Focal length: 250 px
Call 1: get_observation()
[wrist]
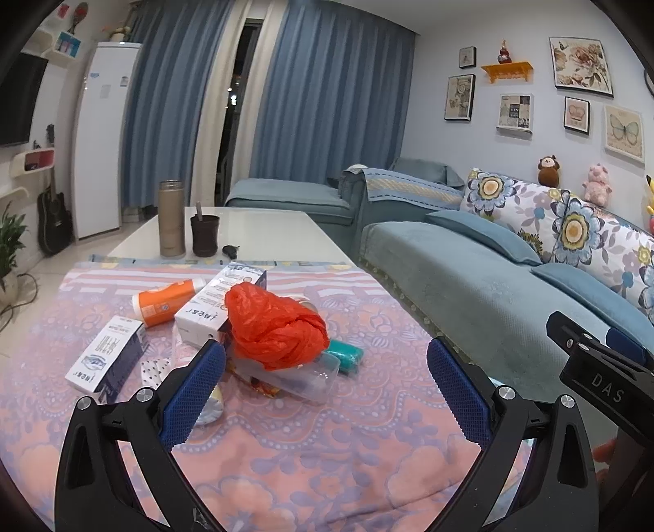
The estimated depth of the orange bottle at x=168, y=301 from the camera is 296 mm.
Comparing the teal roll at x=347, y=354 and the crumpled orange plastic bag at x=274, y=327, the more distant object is the teal roll.
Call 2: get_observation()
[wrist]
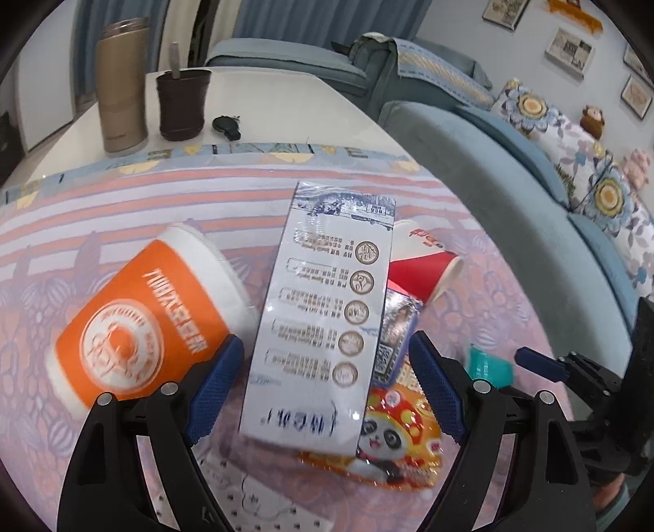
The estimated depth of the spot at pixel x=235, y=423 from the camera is 118 mm.
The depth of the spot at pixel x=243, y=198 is 221 mm.
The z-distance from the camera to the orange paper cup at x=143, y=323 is 84 mm.
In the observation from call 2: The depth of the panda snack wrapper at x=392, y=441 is 128 mm.
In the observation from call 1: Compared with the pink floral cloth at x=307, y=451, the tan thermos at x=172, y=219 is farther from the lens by 308 mm.
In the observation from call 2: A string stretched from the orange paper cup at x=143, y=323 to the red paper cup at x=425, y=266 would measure 183 mm.
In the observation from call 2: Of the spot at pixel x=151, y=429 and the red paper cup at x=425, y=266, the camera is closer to the spot at pixel x=151, y=429.
